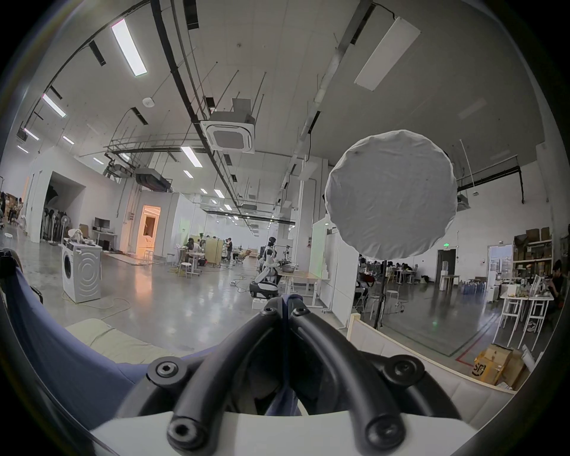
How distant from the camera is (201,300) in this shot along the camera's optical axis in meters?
3.08

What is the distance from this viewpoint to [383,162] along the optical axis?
0.73m

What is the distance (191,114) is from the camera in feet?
8.36

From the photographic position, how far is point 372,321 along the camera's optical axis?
271.9cm

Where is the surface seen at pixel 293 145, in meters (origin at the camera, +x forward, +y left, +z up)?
(6.017, -0.303, 3.173)

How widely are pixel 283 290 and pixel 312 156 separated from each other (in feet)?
17.32

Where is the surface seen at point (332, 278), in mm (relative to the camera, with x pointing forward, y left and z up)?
(3514, -1035, -1118)

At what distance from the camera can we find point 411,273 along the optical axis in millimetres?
7546

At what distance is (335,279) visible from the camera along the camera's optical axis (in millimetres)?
3365

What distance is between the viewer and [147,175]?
496.6 centimetres

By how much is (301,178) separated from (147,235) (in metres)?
6.86

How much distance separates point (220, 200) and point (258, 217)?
2115 mm

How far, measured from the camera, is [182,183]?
6.96 metres

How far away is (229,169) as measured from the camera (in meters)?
7.99

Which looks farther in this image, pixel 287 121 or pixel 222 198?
pixel 222 198

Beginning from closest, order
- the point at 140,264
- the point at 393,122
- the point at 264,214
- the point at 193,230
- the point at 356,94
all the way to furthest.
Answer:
1. the point at 356,94
2. the point at 393,122
3. the point at 140,264
4. the point at 193,230
5. the point at 264,214

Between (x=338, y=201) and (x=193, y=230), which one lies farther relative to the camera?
(x=193, y=230)

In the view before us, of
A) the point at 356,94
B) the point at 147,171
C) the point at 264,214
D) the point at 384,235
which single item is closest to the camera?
the point at 384,235

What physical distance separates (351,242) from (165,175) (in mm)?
8140

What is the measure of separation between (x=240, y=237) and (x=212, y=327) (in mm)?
5806

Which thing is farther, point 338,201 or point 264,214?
point 264,214

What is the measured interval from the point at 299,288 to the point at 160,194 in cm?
701.3

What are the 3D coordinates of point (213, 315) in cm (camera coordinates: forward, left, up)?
(252.2, 124.7, -152.9)
